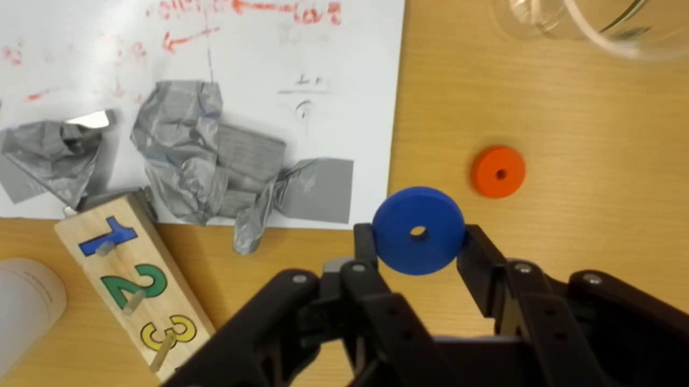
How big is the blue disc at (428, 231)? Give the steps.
Physical size ≈ 3.6 cm
Edges: (373, 231), (464, 231)
Size in pixels = 464 - 373 = 91 px
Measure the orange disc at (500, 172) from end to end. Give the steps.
Physical size ≈ 3.7 cm
Edges: (472, 172), (525, 172)
Size in pixels = 525 - 472 = 53 px
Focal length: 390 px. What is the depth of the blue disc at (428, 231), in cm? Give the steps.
Depth = focal length * physical size / size in pixels = 390 * 3.6 / 91 = 15.4 cm
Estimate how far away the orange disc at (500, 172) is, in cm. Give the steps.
Depth = focal length * physical size / size in pixels = 390 * 3.7 / 53 = 27.2 cm
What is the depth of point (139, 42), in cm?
25.4
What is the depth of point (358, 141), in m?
0.274
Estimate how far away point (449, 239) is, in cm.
15.7
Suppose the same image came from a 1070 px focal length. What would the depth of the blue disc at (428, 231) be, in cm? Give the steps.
Depth = focal length * physical size / size in pixels = 1070 * 3.6 / 91 = 42.3 cm
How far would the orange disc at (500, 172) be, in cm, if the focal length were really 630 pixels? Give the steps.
Depth = focal length * physical size / size in pixels = 630 * 3.7 / 53 = 44.0 cm
